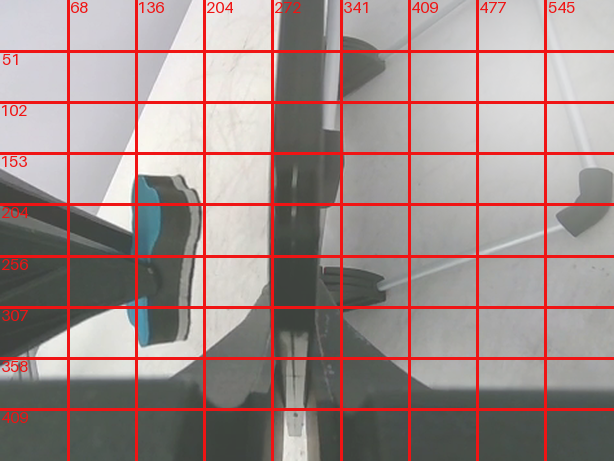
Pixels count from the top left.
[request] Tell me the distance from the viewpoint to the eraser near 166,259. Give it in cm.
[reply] 20 centimeters
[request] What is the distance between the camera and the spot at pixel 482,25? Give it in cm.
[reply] 26 centimeters
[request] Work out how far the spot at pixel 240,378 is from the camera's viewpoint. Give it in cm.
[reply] 8 centimeters
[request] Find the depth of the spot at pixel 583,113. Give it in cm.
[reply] 21 centimeters
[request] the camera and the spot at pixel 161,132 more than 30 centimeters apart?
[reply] yes
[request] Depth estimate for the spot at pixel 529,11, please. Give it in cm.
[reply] 24 centimeters
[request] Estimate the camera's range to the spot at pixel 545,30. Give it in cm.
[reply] 23 centimeters
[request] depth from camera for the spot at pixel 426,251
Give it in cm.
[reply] 24 centimeters
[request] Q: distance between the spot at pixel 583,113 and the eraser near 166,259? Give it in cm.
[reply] 18 centimeters
